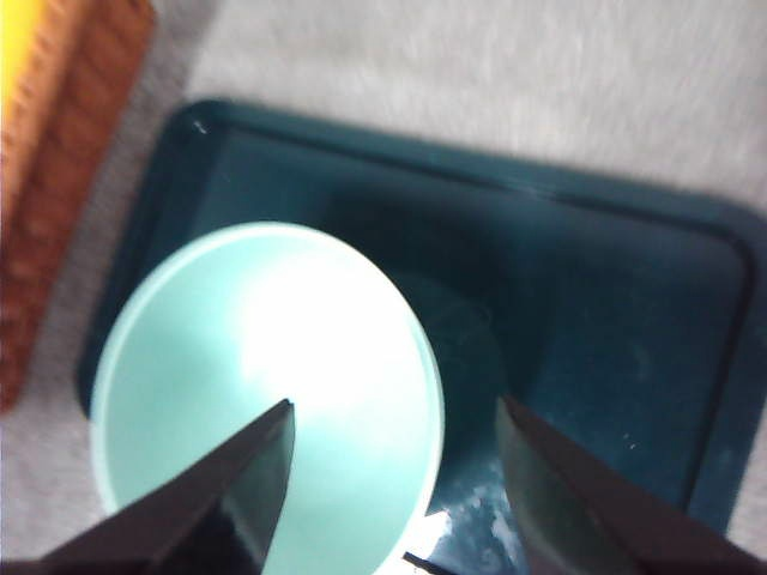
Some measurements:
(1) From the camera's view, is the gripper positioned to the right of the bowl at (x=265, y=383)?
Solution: yes
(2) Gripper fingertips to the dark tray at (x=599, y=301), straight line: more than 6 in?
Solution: no
